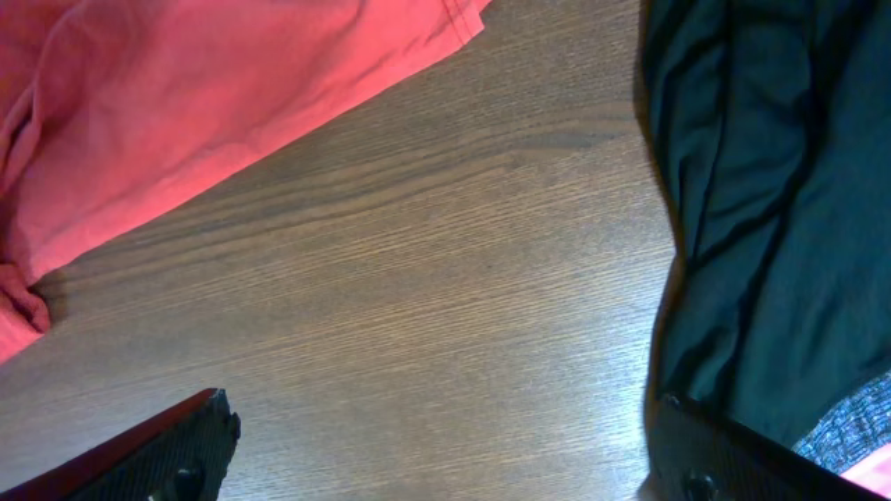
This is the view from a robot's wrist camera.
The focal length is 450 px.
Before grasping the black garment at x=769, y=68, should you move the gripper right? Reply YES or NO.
YES
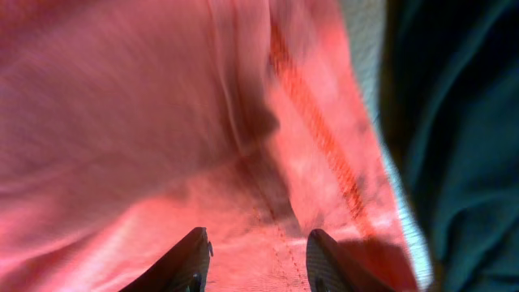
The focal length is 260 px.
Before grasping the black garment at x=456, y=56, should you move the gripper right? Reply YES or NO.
YES
